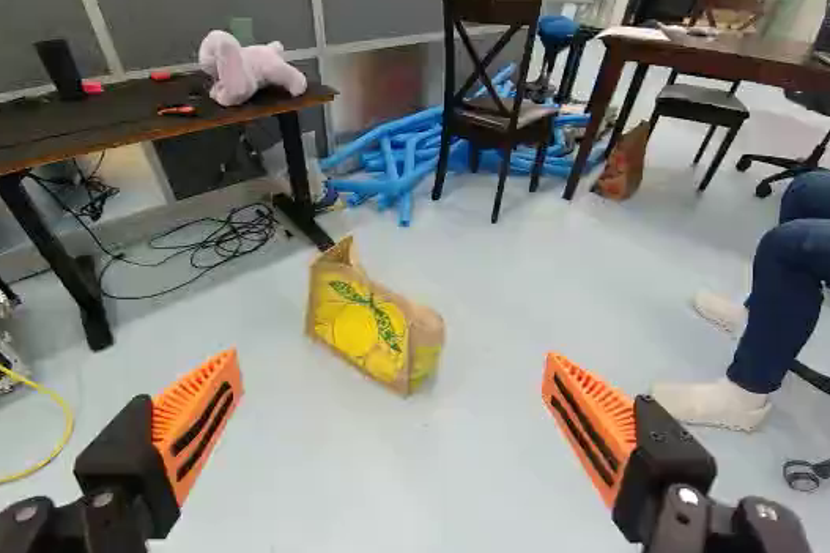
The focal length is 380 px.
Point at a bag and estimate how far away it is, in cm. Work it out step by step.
Pixel: (383, 331)
Endpoints: (310, 268), (429, 374)
Size in pixels = sqrt((429 - 310)^2 + (374 - 268)^2) = 159 px
Actual size ≈ 47.0 cm
Depth = focal length * actual size / size in pixels = 380 * 47.0 / 159 = 112.3 cm
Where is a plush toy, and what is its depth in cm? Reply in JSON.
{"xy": [240, 70], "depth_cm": 112.3}
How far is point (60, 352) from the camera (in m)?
1.25
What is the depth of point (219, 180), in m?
1.82
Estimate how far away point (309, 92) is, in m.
1.27
